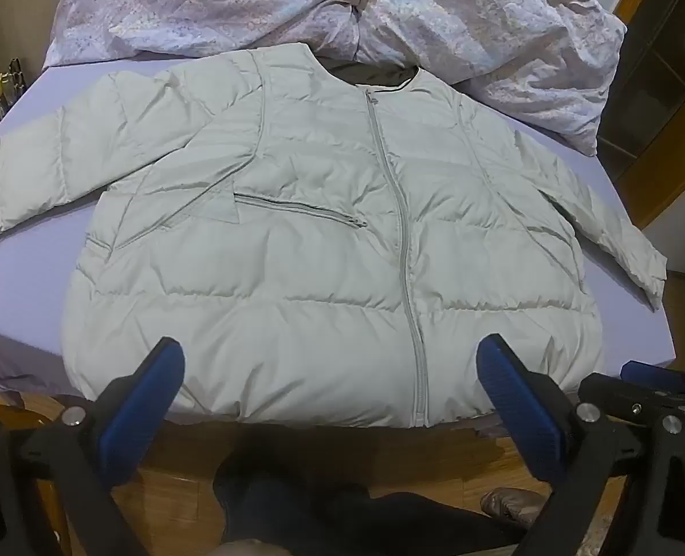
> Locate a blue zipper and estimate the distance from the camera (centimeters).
There isn't a blue zipper in this view.
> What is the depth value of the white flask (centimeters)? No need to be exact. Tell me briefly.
This image doesn't seem to have a white flask in it.
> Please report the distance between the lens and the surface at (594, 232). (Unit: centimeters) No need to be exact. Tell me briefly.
The z-distance from the camera to the surface at (594, 232) is 42 cm.
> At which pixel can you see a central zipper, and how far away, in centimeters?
(401, 236), 33 cm
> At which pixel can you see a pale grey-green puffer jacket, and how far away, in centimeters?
(329, 236), 30 cm
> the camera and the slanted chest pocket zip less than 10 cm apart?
nope
